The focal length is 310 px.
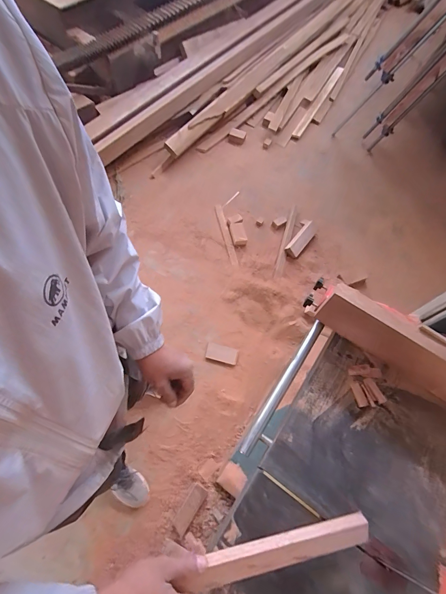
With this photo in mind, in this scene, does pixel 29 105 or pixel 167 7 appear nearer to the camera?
pixel 29 105

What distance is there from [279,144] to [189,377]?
71.32 inches

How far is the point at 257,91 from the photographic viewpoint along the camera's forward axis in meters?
1.91

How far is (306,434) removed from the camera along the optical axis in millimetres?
571

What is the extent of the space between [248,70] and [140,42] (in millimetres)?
689

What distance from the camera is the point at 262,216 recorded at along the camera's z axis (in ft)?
5.87

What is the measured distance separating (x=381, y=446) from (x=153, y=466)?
38.83 inches

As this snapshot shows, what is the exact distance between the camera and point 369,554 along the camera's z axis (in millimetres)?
496

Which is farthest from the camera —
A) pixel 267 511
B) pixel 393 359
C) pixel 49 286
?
pixel 393 359

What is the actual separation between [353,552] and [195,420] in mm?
919

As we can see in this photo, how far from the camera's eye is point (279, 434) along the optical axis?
0.56 metres

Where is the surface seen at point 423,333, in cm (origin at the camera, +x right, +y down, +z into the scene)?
(35.9, 6.5, 55.1)

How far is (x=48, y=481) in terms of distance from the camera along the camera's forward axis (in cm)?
30.5

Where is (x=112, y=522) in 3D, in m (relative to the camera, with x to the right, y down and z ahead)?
(-0.417, 0.853, 1.164)

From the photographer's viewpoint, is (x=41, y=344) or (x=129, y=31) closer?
(x=41, y=344)

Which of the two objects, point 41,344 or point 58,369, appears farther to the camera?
point 58,369

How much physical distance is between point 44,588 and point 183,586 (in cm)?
16.8

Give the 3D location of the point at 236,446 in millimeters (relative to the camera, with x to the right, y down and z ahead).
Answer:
(60, 641, 1320)

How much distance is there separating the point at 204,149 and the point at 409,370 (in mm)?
1717

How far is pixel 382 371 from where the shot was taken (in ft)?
2.11

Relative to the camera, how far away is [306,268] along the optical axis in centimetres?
168.6

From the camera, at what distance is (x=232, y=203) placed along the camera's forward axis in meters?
1.80

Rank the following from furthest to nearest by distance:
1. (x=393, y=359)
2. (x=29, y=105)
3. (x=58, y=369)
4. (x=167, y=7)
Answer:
1. (x=167, y=7)
2. (x=393, y=359)
3. (x=58, y=369)
4. (x=29, y=105)
